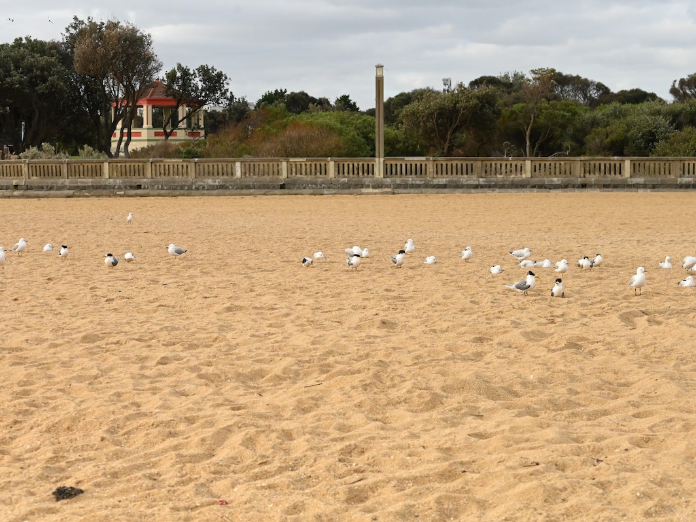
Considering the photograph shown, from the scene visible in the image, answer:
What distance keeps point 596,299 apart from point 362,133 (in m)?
40.9

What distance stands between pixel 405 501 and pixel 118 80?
55063 mm

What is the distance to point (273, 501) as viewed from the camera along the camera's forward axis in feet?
15.5

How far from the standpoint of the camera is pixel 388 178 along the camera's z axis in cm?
3383

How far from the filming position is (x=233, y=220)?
2308 centimetres

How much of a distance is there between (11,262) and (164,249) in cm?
276

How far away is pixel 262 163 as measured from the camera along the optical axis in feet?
112

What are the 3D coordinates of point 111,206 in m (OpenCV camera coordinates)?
(-7.49, -1.73, 28.87)

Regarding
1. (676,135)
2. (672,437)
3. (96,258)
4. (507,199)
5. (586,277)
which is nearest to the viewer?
(672,437)

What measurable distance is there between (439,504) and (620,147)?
45.3 m

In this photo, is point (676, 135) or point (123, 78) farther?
point (123, 78)

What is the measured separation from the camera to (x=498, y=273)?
1242cm

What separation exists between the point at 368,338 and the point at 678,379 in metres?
2.85

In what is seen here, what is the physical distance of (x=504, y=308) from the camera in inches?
396

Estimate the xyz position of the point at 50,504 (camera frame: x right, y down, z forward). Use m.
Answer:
(-1.52, 1.24, 4.66)

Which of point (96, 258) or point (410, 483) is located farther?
point (96, 258)

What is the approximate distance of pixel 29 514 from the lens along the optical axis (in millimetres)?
4539

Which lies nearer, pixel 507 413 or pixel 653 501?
pixel 653 501

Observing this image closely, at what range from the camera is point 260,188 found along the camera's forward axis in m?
33.6

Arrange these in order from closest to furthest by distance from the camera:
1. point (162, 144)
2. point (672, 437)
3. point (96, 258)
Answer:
point (672, 437) < point (96, 258) < point (162, 144)

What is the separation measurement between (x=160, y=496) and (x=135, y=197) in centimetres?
2912

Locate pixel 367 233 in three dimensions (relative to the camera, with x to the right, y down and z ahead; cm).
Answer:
(42, -59, 1926)

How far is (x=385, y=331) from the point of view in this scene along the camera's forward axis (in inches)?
354
